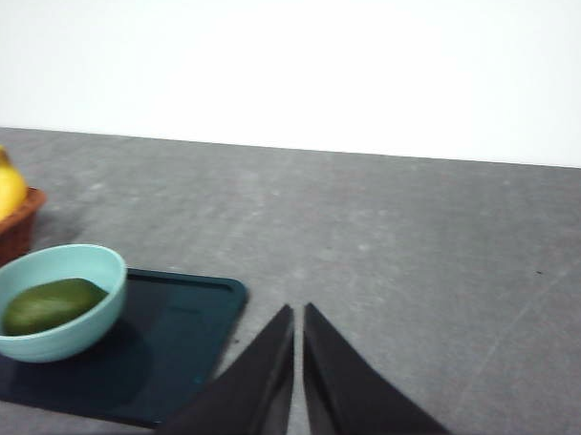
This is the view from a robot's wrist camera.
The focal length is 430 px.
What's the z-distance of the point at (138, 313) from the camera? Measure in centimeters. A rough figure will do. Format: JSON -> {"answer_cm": 41}
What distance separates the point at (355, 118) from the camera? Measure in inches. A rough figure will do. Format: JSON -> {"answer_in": 28}
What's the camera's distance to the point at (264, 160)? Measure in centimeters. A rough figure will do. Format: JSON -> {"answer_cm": 72}
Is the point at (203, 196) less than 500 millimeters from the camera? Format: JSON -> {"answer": false}
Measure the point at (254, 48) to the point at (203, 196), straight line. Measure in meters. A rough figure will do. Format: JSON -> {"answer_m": 0.26}
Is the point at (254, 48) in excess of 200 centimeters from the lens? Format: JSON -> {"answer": false}
